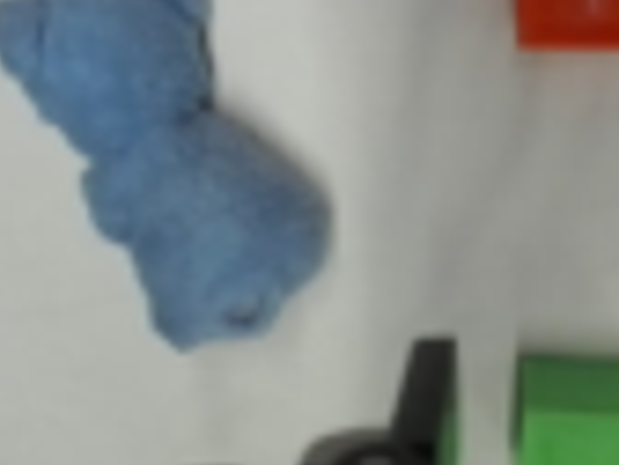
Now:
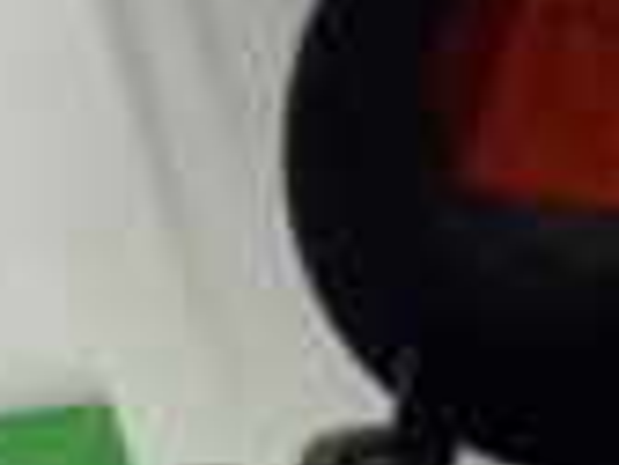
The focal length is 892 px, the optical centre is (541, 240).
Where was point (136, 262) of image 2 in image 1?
out of view
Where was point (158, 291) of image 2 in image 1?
out of view
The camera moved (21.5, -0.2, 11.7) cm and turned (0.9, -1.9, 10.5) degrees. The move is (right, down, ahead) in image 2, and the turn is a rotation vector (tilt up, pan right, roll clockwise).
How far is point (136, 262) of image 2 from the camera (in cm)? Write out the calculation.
Match in image 1: out of view, so can't triangulate
Depth by eye ≈ 28.5 cm
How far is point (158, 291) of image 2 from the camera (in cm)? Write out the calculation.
Match in image 1: out of view, so can't triangulate
Depth by eye ≈ 28.8 cm
